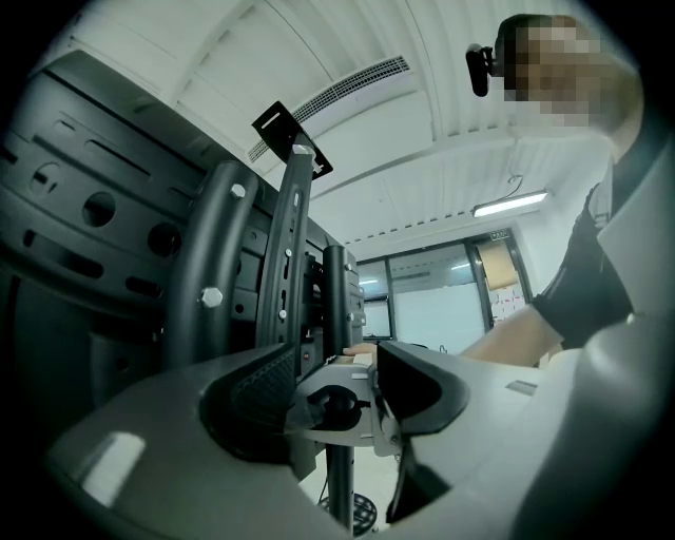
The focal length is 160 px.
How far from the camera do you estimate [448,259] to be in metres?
2.77

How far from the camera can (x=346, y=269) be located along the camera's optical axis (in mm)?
297

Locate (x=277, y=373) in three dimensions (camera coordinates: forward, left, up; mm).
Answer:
(71, 30, -55)

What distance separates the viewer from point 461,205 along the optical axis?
2.14 metres

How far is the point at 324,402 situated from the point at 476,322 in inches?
128.63

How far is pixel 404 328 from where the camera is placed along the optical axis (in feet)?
9.14

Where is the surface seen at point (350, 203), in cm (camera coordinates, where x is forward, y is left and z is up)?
(222.1, -20.4, 93.1)

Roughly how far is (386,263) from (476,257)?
1809 mm

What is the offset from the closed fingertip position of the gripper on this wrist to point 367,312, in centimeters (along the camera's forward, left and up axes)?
(316.1, -64.7, -91.9)

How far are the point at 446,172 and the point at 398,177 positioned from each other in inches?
25.20

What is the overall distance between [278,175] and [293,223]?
1.41 meters

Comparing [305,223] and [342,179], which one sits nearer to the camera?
[305,223]

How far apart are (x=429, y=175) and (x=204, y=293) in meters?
2.34

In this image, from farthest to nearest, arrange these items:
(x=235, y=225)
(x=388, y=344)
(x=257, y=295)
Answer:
(x=257, y=295) → (x=235, y=225) → (x=388, y=344)

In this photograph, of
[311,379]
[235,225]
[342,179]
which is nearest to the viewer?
[235,225]

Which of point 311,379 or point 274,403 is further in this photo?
point 311,379

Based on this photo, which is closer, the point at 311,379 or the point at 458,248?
the point at 311,379

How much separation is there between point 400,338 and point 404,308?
1.880ft

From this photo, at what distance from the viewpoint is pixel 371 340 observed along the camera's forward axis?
2998 mm

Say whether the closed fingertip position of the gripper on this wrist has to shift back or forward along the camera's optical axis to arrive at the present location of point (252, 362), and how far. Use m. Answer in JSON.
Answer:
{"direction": "back", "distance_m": 0.053}

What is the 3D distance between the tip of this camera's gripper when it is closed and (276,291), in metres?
0.13

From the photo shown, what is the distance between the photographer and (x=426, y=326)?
2598mm

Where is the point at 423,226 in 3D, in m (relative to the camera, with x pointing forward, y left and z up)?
(2.726, -1.625, 0.763)

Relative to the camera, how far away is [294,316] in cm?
21.9

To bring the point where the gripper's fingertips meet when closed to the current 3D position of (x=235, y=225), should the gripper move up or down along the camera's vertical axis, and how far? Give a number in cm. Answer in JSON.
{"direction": "up", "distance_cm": 8.9}

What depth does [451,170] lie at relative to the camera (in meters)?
1.54

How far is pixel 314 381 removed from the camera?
0.467 ft
